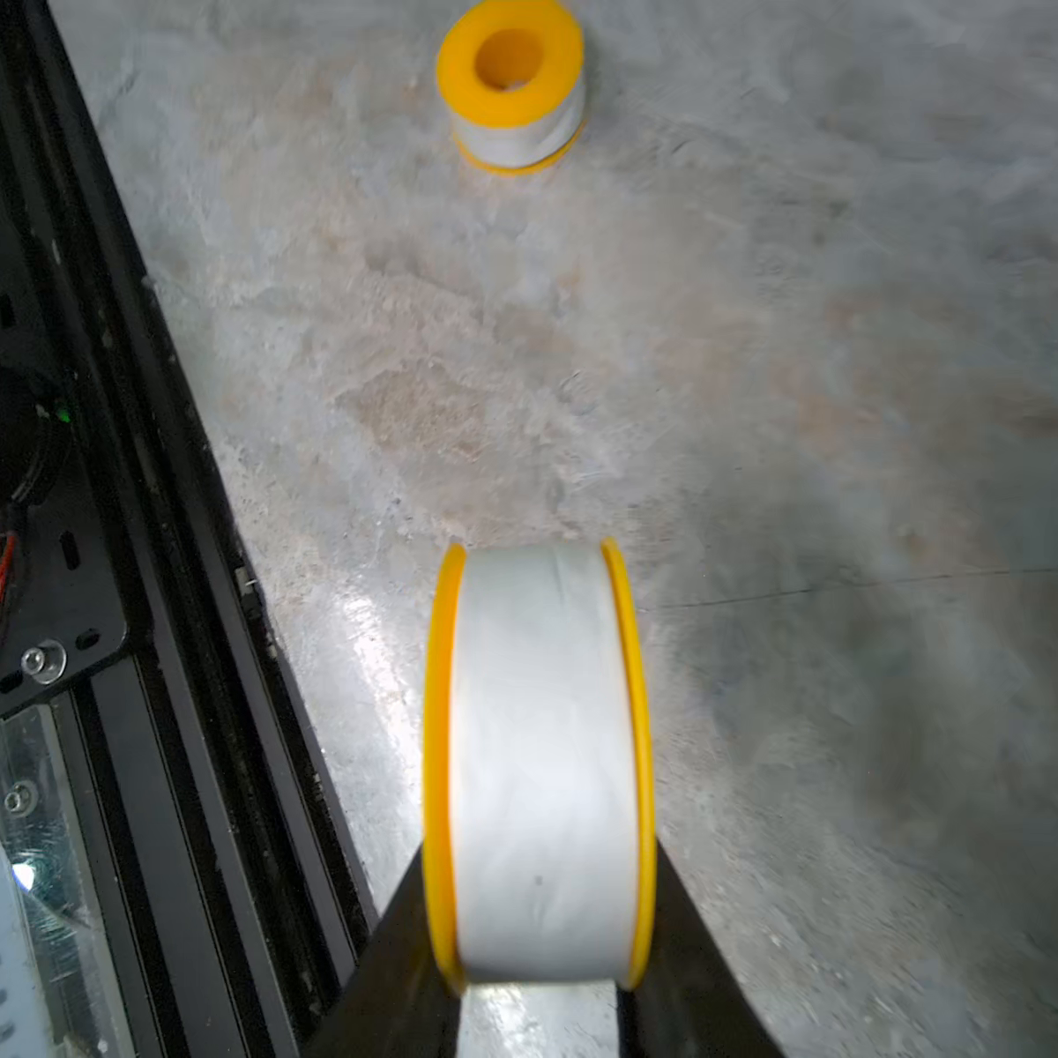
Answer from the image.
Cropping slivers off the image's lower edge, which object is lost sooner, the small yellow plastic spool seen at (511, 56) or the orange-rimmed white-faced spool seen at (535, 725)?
the orange-rimmed white-faced spool
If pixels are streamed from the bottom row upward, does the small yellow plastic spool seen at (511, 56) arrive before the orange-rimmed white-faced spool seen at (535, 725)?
no
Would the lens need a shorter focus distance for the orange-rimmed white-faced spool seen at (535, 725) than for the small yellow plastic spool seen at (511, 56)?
yes
